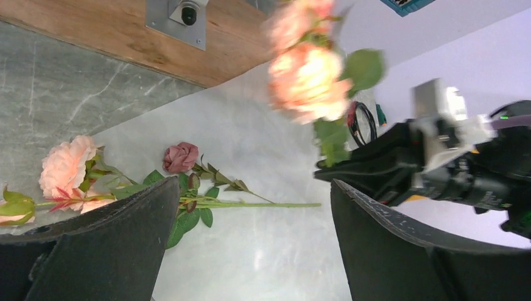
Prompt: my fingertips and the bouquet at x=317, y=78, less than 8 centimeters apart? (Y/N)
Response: N

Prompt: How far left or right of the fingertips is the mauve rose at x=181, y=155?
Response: left by 10.7 centimeters

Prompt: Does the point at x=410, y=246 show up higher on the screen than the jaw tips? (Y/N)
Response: N

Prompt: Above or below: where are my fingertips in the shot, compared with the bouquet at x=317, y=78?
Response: below

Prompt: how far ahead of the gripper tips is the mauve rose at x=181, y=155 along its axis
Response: ~14.6 centimeters

